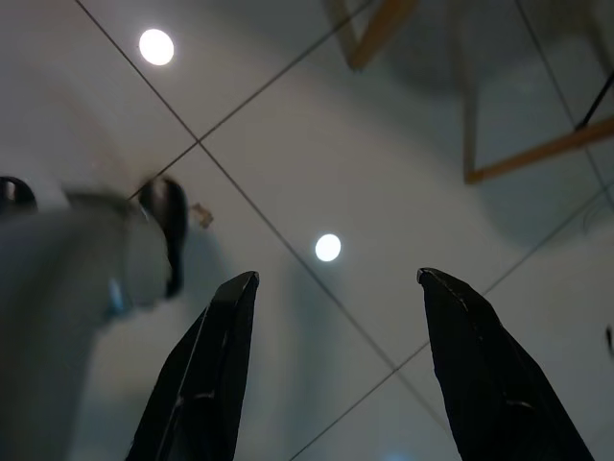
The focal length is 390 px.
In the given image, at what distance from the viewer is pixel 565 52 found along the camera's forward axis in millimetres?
898

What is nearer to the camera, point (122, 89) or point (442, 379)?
point (442, 379)

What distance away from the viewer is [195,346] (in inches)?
3.11

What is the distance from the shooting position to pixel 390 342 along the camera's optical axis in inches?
31.48

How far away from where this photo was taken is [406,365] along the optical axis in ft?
2.644

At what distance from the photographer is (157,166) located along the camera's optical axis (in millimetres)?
672

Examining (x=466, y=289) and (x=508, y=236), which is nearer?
(x=466, y=289)

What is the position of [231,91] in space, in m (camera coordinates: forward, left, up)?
(0.676, 0.132, 0.227)

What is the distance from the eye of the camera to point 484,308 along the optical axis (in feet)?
0.285

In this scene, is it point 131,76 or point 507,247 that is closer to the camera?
point 131,76

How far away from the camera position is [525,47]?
87.5cm

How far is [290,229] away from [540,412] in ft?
2.153

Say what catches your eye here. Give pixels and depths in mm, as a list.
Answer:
- tiny brownish scrap [202, 216]: 690 mm

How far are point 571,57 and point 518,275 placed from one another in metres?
0.517

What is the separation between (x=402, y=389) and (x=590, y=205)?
2.000 ft

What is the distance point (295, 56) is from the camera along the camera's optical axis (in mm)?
696

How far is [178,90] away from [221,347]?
0.658 m

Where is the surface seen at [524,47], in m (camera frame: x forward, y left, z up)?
(0.875, -0.485, 0.393)
